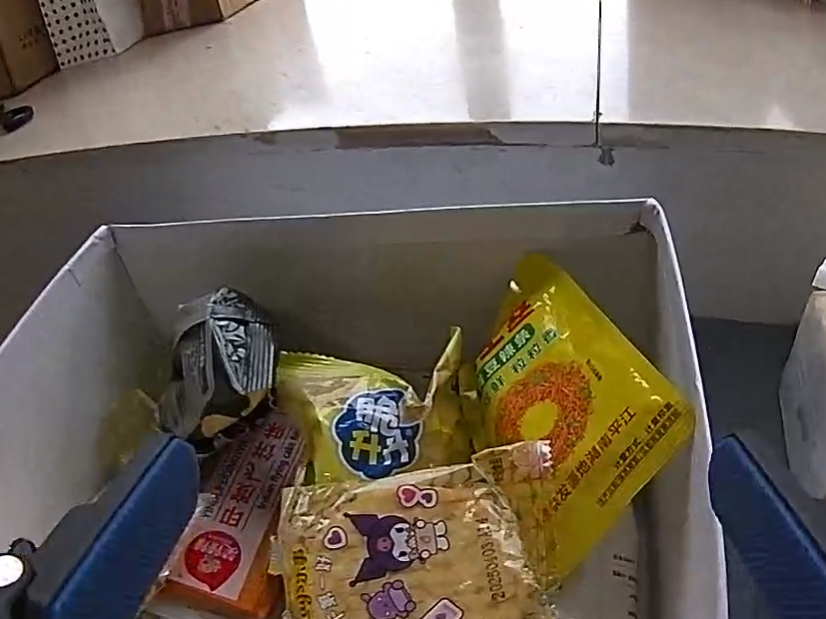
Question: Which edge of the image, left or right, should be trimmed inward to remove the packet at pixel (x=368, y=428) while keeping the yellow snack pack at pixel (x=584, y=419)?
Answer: left

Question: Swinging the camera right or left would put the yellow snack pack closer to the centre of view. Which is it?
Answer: right

